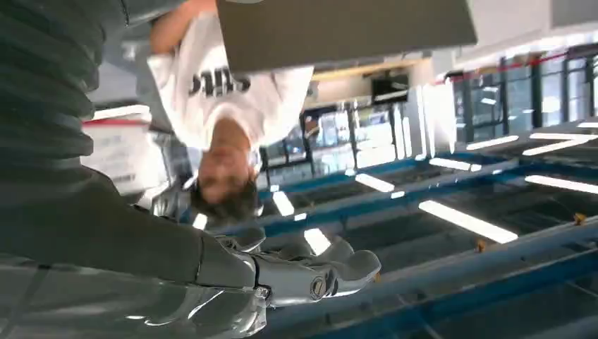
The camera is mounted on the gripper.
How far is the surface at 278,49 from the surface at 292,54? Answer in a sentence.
It's about 1.8 cm.

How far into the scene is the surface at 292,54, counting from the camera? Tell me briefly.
Looks like 39.9 cm.

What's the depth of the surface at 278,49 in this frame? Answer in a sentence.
The camera is 39.4 cm from the surface at 278,49.

